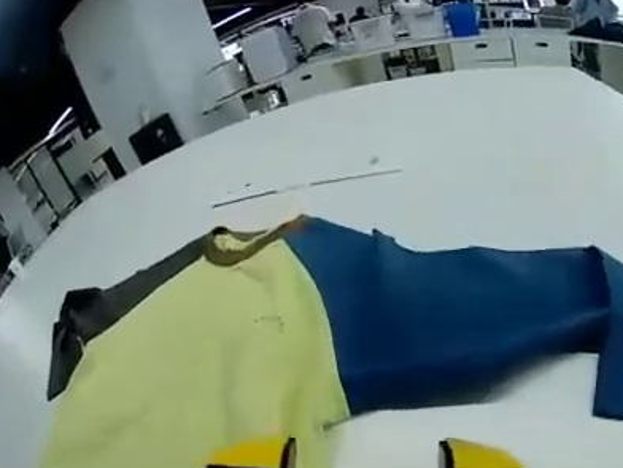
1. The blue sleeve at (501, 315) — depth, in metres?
It's 0.171 metres away.
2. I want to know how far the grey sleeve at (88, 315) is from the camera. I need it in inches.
About 14.2 inches.
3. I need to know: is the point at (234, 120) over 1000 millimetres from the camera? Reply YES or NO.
YES
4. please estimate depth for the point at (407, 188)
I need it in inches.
The depth is 13.4 inches.
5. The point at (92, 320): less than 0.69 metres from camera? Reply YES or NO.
YES
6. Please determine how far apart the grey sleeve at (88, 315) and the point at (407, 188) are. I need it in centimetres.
roughly 42.1 centimetres
